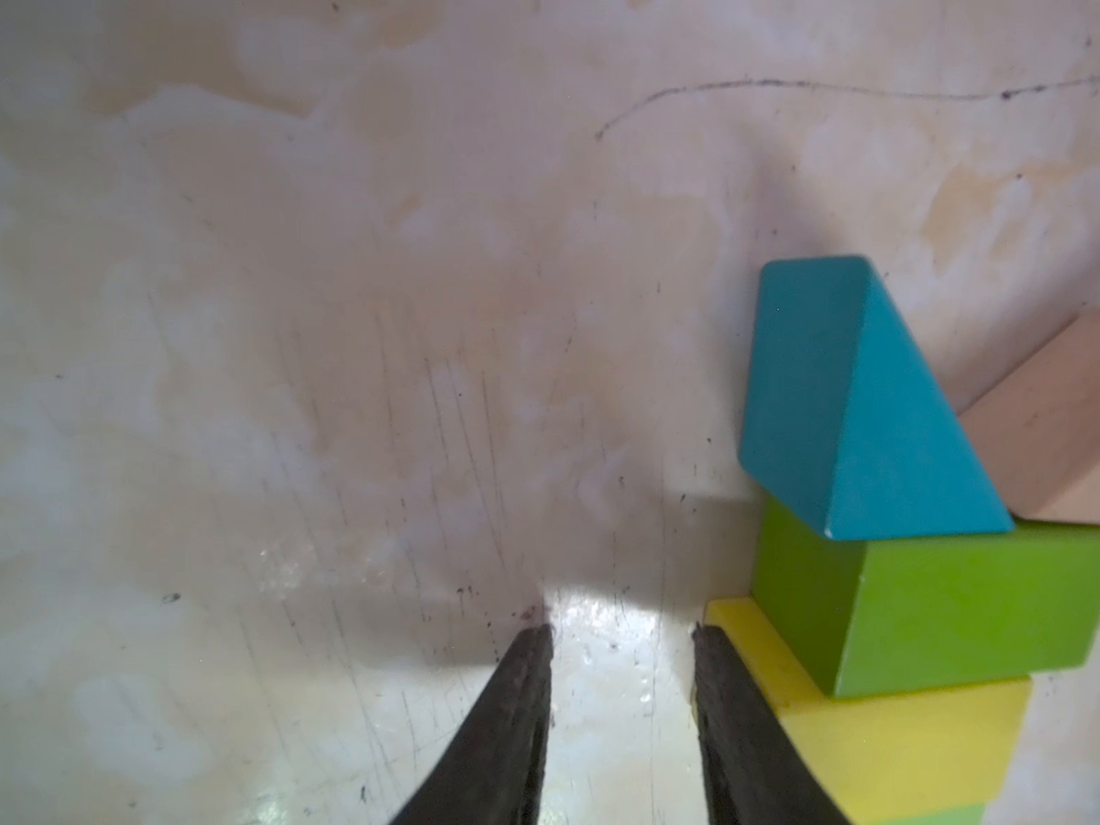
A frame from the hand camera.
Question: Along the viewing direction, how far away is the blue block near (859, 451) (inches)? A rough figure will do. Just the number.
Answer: 3

